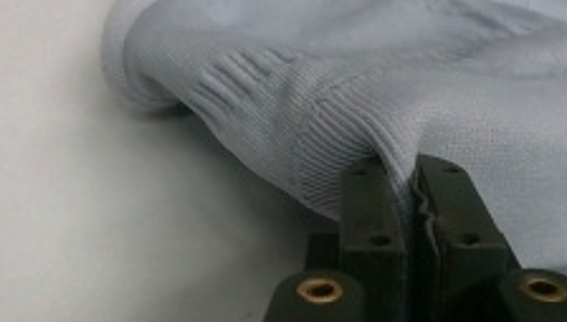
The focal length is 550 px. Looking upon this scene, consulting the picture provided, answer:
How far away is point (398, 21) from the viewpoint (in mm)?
252

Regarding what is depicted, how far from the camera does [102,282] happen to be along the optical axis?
163mm

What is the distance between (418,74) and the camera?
14.4 cm

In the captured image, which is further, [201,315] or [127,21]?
[127,21]

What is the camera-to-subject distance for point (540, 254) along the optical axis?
0.501ft

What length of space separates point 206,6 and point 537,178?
0.150 m

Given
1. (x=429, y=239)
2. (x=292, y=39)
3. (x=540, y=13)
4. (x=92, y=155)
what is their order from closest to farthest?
(x=429, y=239) → (x=92, y=155) → (x=292, y=39) → (x=540, y=13)

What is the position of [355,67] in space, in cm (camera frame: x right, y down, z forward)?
(2.0, -2.5, 14.7)

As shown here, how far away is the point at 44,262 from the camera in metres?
0.164

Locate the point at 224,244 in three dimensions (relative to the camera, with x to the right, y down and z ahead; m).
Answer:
(-0.018, 0.027, 0.177)

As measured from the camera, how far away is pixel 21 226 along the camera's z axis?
0.170 metres

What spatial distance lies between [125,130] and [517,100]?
0.427 feet

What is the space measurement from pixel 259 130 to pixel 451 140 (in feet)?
0.173

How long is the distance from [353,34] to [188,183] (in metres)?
0.104

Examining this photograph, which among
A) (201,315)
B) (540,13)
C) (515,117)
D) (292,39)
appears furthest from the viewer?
(540,13)

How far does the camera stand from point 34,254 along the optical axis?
165 mm

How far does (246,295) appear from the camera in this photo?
16.7cm

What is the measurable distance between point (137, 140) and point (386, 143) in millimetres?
108

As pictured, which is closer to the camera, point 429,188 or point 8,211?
point 429,188

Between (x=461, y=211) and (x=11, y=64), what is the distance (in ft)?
0.594

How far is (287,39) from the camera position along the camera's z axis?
9.33 inches

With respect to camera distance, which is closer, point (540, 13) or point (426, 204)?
point (426, 204)

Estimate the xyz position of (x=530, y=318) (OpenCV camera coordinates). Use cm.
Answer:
(3.1, 2.0, 6.5)
